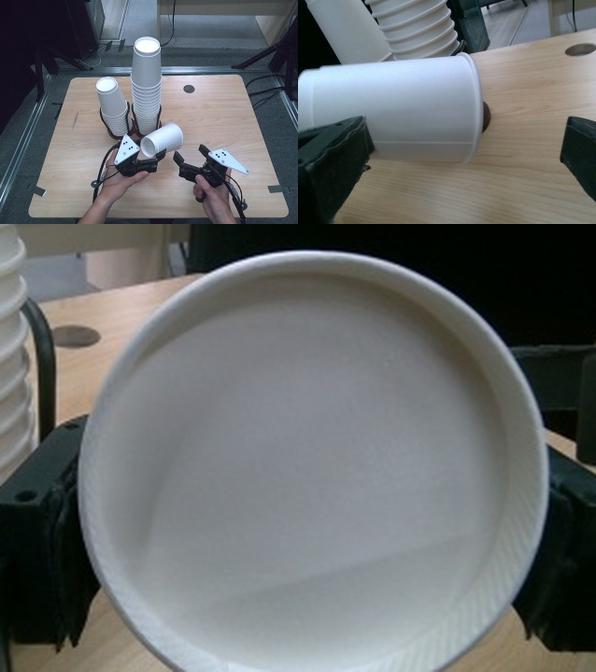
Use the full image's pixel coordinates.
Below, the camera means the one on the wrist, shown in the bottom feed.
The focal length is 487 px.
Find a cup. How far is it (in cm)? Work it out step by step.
Position in the image: (313, 469)
Endpoints: (80, 478), (548, 478)
Apparent size = 548 - 80 = 468 px
True size ≈ 7.1 cm
Depth = focal length · true size / apparent size = 487 · 7.1 / 468 = 7.4 cm
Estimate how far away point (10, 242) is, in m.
0.149
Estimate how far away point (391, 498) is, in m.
0.081
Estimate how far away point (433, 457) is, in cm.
7.9
